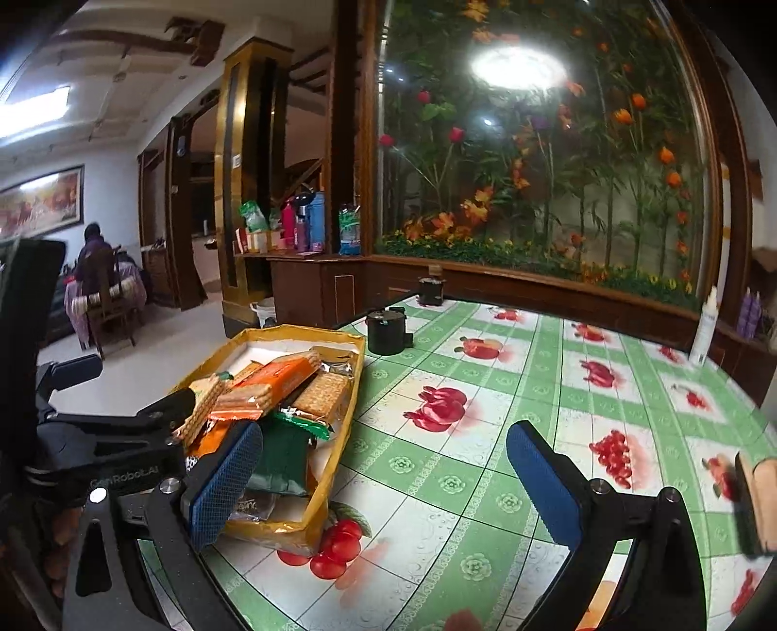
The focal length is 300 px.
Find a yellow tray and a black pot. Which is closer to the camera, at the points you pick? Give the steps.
Yellow tray: pixel (297, 538), depth ~ 14.1 cm
Black pot: pixel (387, 338), depth ~ 44.1 cm
Comparison: 14.1 < 44.1
Closer to the camera: yellow tray
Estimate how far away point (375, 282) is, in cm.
155.8
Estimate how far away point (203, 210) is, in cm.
366.2
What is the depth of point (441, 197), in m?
1.308
